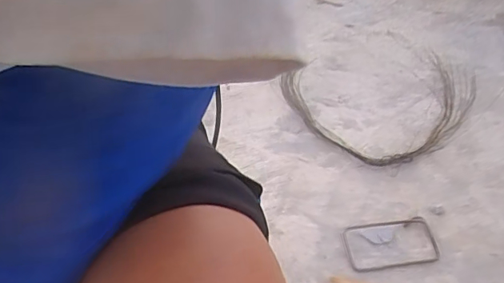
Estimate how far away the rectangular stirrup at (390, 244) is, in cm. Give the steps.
Edges: (345, 251), (434, 237)
Real size ≈ 15.9 cm
Apparent size = sqrt((434 - 345)^2 + (251 - 237)^2) = 90 px
Focal length ≈ 480 px
Distance = focal length * real size / apparent size = 480 * 15.9 / 90 = 84.8 cm
